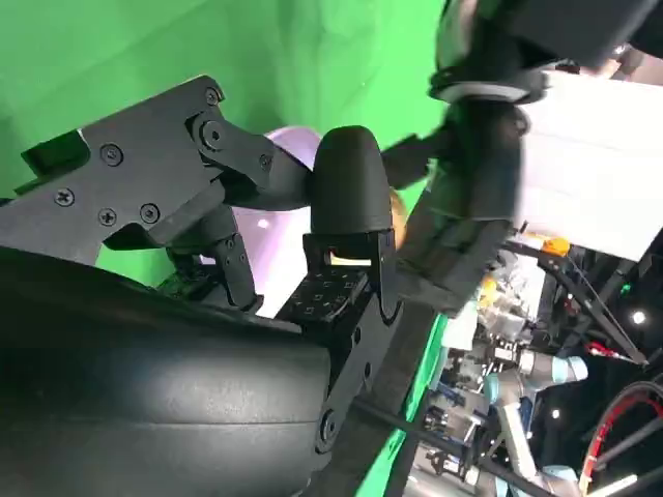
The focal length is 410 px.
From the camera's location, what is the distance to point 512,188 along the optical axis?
18.6cm

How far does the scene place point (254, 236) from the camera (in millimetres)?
291

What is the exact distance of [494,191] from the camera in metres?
0.186
